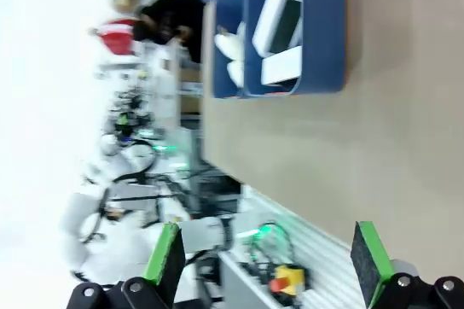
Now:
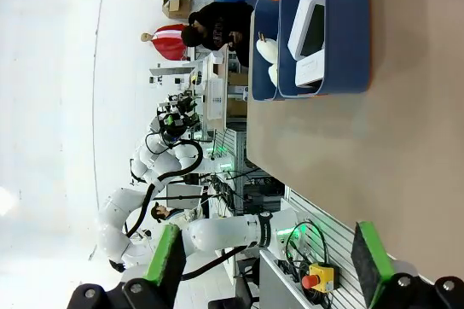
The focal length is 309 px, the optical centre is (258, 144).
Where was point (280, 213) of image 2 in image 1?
[242, 215]
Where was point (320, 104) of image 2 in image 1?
[288, 103]
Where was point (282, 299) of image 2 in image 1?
[249, 301]
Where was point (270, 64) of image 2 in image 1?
[231, 60]
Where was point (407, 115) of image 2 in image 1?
[388, 117]
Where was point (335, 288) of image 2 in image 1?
[305, 289]
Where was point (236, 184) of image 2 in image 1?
[191, 184]
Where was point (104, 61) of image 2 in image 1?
[52, 58]
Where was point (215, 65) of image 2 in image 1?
[166, 61]
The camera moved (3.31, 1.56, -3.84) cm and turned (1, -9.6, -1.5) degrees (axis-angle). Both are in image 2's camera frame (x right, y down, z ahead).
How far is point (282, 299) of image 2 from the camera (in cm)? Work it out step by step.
In image 1: (249, 301)
Lens distortion: too large to triangulate
Depth by eye ~ 106.7 cm
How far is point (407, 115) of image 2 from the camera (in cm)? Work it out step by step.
In image 1: (388, 117)
Lens distortion: too large to triangulate
Depth by eye ~ 40.5 cm
